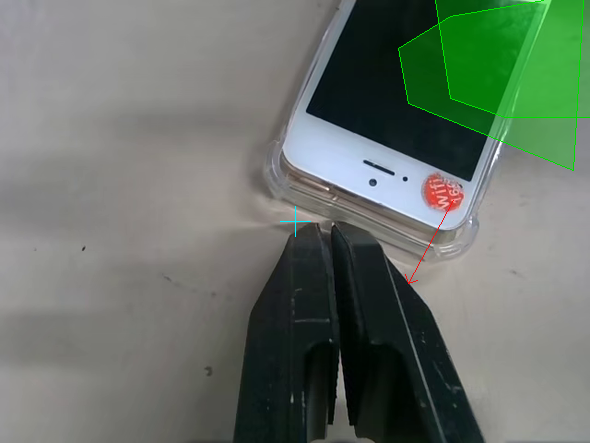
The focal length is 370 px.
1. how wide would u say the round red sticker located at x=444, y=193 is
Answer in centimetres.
1.1 centimeters
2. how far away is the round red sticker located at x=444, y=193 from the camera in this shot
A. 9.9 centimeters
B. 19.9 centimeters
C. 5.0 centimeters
A. 9.9 centimeters
